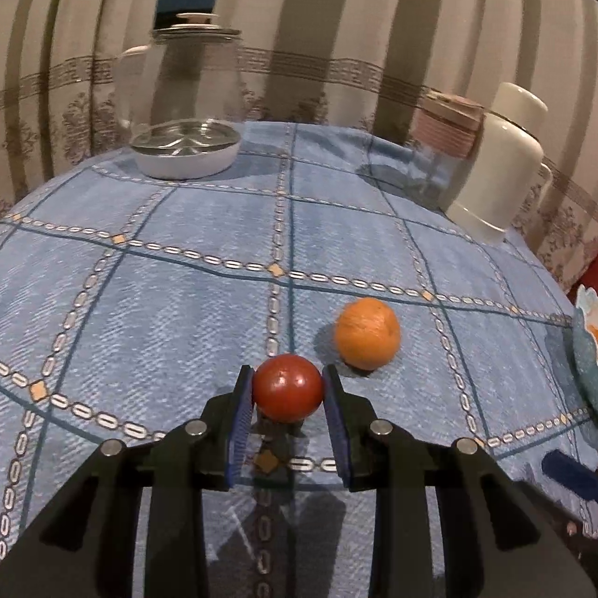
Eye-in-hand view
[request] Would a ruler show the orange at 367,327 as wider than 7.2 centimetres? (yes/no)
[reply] No
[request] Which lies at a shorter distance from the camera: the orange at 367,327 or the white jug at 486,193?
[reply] The orange
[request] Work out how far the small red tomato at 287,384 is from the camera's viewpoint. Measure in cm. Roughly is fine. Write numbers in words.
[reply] Eleven centimetres
